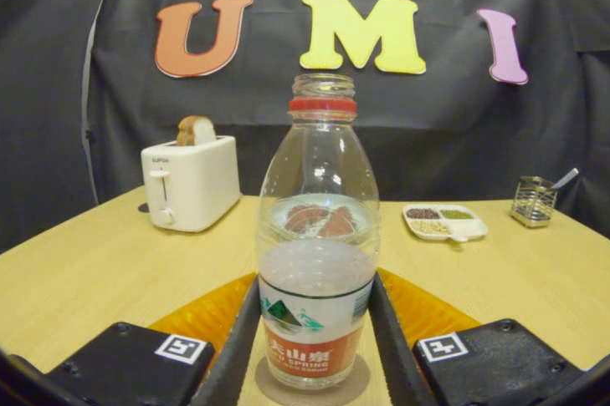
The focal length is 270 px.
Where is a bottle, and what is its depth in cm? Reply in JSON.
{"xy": [318, 218], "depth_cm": 9.7}
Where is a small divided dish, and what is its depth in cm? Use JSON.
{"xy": [441, 222], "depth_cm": 46.2}
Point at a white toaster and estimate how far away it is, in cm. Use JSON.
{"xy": [192, 170], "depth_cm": 41.9}
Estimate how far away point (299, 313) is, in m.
0.093
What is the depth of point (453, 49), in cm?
64.5
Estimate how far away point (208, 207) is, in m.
0.460
